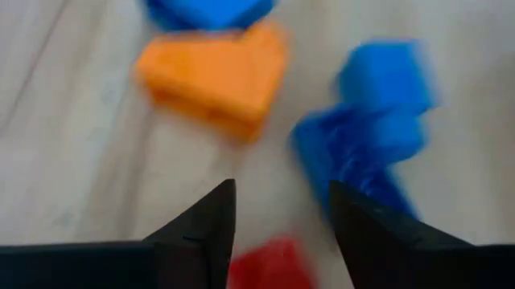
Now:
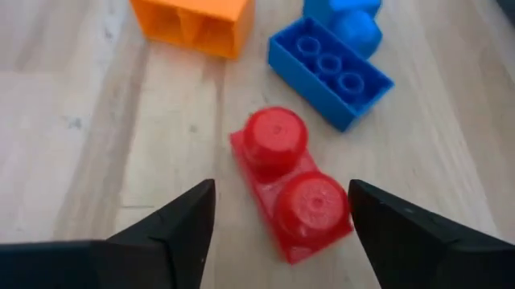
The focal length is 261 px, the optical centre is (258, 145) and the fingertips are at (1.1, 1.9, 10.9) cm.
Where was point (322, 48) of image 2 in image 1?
[354, 149]
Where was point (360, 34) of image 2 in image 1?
[400, 142]
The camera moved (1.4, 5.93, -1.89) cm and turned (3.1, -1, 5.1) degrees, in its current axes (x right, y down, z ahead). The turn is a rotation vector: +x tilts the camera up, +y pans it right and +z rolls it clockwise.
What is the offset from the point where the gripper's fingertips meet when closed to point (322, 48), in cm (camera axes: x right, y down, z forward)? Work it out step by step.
Same point in image 1: (354, 149)
Lens distortion: small
Corrected for the turn = (354, 149) rotated by (-3.1, 1, -5.1) degrees = (360, 154)
Disparity in y = 154 − 48 = 106 px
Pixels from centre = 154 − 145 = 9 px
Depth = (focal length × move down − pixels from centre × move ahead) / disparity = (261 × 5.93 − 9 × (-1.89)) / 106 = (1547.73 − (-17.01)) / 106 = 1564.74 / 106 = 14.8 cm
Right of the camera = (x − centre x) × depth / focal length = (322 − 258) × 14.8 / 261 = 3.6 cm
Down from the camera = (y − centre y) × depth / focal length = (48 − 145) × 14.8 / 261 = -5.5 cm
From the fingertips = (right, down, depth) − fingertips = (3.6, -5.5, 14.8) − (1.1, 1.9, 10.9) = (2.5, -7.4, 3.9) cm
Is that point where the fingertips would close? no
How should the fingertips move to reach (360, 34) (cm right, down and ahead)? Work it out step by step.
Same point in image 1: (400, 142)
Lens distortion: small
Corrected for the turn = (400, 142) rotated by (-3.1, 1, -5.1) degrees = (406, 143)
Disparity in y = 143 − 34 = 109 px
Pixels from centre = 143 − 145 = -2 px
Depth = (focal length × move down − pixels from centre × move ahead) / disparity = (261 × 5.93 − (-2) × (-1.89)) / 109 = (1547.73 − 3.78) / 109 = 1543.95 / 109 = 14.2 cm
Right of the camera = (x − centre x) × depth / focal length = (360 − 258) × 14.2 / 261 = 5.5 cm
Down from the camera = (y − centre y) × depth / focal length = (34 − 145) × 14.2 / 261 = -6.0 cm
From the fingertips = (right, down, depth) − fingertips = (5.5, -6.0, 14.2) − (1.1, 1.9, 10.9) = (4.4, -7.9, 3.3) cm
Is that point where the fingertips would close? no
